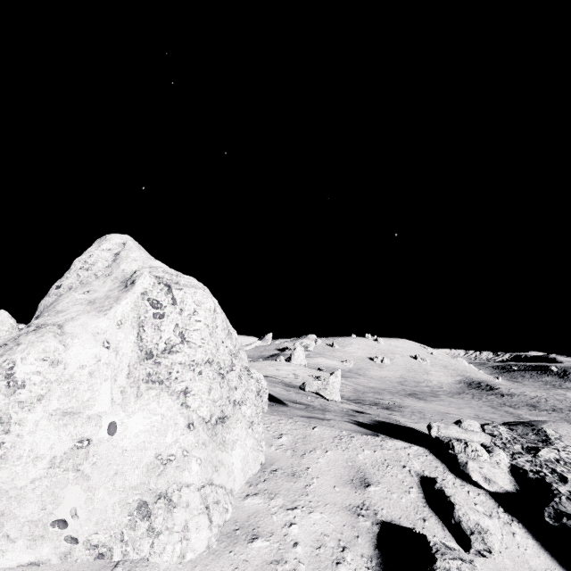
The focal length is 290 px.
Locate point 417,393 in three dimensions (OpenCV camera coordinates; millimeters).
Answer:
(28103, 23149, 60969)

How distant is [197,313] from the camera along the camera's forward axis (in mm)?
2730

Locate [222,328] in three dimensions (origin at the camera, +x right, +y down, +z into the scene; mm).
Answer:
(-658, 453, 2988)

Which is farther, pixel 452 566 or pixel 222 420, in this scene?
pixel 222 420

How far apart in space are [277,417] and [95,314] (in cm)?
296

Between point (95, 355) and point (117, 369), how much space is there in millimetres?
209

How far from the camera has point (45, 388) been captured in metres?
1.77

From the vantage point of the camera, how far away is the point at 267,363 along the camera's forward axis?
40906 millimetres

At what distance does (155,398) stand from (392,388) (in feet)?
228

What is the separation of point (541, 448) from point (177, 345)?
4417 mm

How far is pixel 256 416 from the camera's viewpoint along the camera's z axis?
325cm

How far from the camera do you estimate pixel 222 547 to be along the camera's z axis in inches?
81.2

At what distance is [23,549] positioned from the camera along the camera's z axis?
1776mm

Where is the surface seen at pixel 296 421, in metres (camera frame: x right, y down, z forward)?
(0.16, 1.99, 4.17)

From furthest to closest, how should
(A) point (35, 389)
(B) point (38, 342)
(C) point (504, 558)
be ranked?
(C) point (504, 558)
(B) point (38, 342)
(A) point (35, 389)

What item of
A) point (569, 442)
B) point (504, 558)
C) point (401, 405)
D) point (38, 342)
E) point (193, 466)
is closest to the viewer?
point (38, 342)

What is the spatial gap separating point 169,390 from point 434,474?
308cm

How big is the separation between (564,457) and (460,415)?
4396 centimetres

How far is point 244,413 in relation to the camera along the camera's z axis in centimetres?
307

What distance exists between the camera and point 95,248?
3395mm

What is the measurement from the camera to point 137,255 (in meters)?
3.31

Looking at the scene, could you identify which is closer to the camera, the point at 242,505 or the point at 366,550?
the point at 366,550

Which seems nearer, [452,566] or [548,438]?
[452,566]
